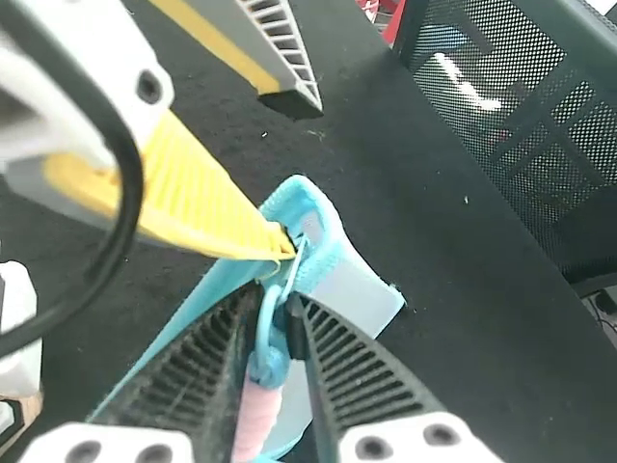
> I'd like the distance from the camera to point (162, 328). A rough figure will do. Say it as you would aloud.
two hundred ninety-eight millimetres
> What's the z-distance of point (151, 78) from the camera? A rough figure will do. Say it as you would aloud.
eighty-eight millimetres
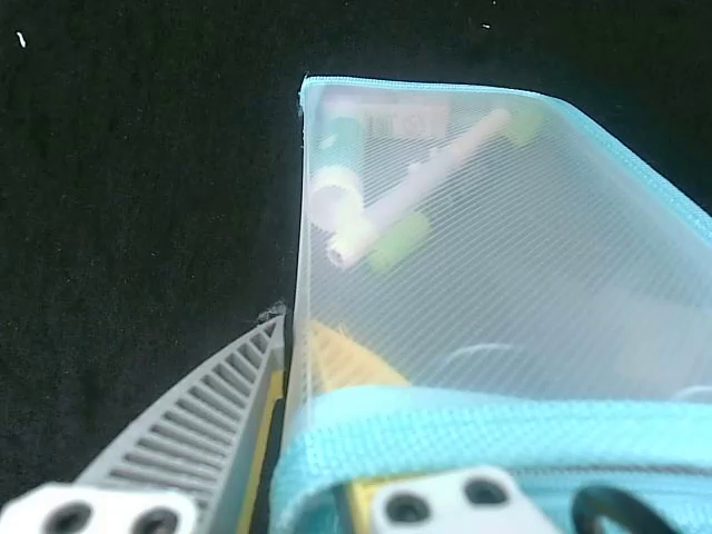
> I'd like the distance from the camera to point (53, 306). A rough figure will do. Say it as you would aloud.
two hundred fifty-eight millimetres
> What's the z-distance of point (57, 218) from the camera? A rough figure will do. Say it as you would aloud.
two hundred fifty-five millimetres
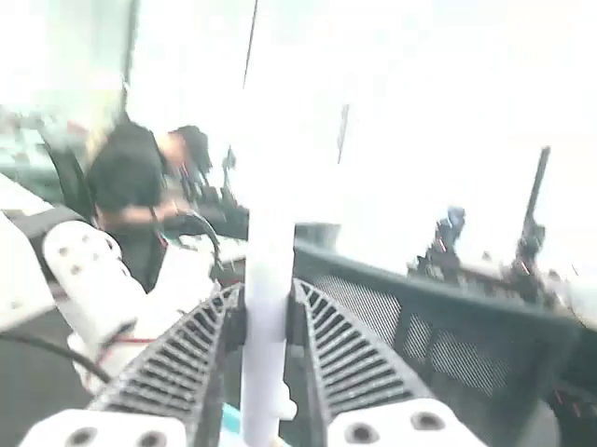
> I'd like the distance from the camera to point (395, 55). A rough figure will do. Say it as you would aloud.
two thousand seven hundred twenty-six millimetres
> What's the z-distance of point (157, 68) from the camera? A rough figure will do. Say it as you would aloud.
three thousand thirty-four millimetres
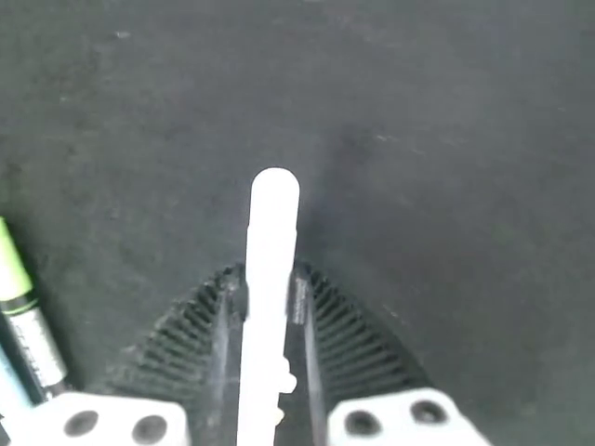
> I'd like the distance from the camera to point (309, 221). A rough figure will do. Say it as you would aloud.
one hundred thirty-nine millimetres
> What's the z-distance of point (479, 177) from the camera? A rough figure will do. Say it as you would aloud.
one hundred thirty-five millimetres
